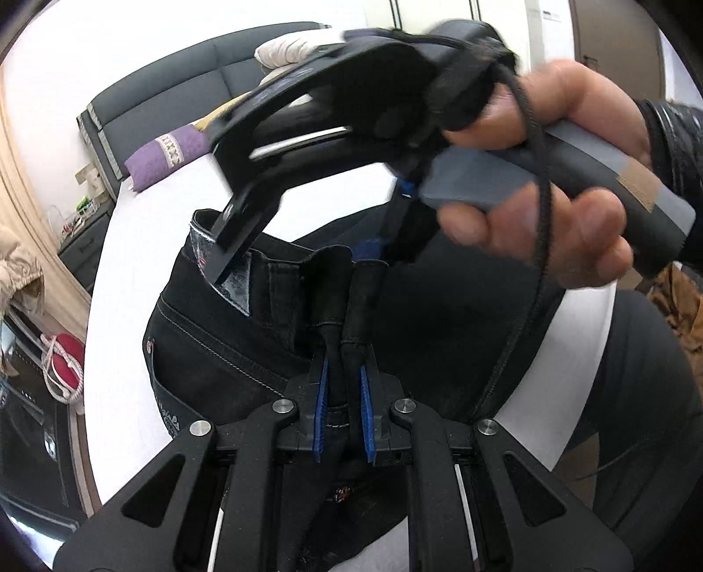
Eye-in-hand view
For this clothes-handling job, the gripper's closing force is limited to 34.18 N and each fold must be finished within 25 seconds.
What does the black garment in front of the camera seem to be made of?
Woven fabric, like denim
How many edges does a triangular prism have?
A triangular prism has nine edges.
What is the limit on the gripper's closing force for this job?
The gripper's closing force is limited to 34.18 N.
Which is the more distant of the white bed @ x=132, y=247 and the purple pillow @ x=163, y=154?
the purple pillow
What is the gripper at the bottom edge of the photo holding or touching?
Its blue-lined fingers are gripping a black garment.
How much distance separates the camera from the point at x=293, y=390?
roughly 3.7 inches
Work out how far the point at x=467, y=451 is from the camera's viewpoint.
roughly 2.6 inches
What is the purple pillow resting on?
The white bed
